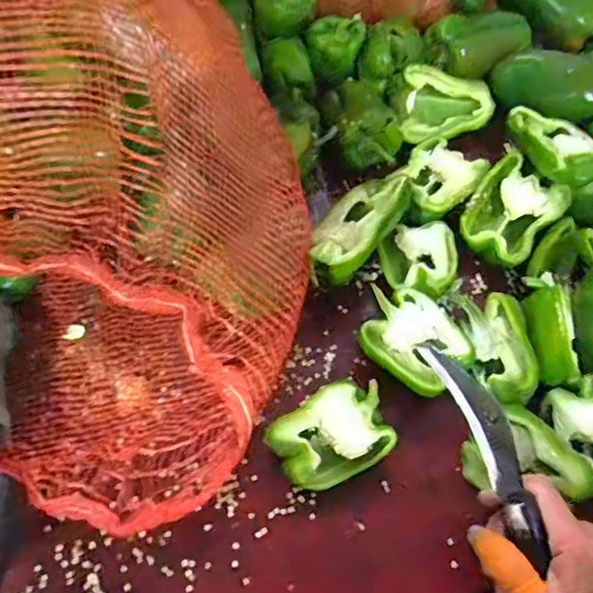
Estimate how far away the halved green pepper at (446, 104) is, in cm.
56.3
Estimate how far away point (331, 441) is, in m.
0.378
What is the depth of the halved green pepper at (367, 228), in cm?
46.3
